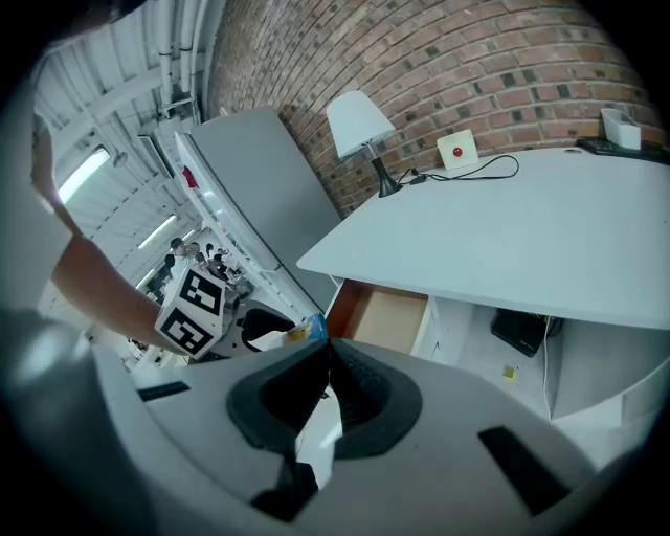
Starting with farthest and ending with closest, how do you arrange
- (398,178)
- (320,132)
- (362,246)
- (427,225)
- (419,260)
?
(320,132)
(398,178)
(362,246)
(427,225)
(419,260)

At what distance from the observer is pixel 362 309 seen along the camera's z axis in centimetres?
52.2

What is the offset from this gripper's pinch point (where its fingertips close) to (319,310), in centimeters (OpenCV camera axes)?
(-7.2, 24.3, 83.8)

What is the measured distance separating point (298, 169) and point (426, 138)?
0.665 meters

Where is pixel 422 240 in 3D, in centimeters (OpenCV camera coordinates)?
(14.0, -3.4, 22.7)

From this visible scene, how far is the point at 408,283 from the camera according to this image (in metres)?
0.177

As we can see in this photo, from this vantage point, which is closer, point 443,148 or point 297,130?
point 443,148

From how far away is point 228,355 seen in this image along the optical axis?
15.4 centimetres

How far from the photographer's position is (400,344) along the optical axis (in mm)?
366

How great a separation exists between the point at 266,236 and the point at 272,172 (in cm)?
34.2

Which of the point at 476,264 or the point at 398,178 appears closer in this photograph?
the point at 476,264

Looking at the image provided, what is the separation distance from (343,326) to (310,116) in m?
1.036

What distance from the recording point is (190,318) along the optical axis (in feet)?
0.401

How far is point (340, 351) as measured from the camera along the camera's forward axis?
90mm

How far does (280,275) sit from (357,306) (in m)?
0.448

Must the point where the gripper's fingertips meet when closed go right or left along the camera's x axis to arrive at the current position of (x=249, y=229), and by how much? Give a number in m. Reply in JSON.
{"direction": "left", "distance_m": 0.383}

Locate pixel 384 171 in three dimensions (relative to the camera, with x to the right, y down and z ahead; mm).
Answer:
(187, -328, 509)

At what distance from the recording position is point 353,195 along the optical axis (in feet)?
2.966

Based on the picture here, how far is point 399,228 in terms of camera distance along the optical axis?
0.974 feet

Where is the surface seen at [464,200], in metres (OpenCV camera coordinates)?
(0.254, -0.119, 0.242)

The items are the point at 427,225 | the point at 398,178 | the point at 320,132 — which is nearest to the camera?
the point at 427,225

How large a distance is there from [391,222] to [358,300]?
0.314m

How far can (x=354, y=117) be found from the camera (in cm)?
37.7

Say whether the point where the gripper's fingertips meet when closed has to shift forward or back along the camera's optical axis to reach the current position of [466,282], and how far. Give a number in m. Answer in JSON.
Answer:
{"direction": "forward", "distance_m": 0.025}

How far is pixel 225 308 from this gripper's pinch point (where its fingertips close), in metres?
0.158

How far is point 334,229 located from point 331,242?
3.98 inches

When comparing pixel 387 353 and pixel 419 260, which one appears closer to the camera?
pixel 387 353
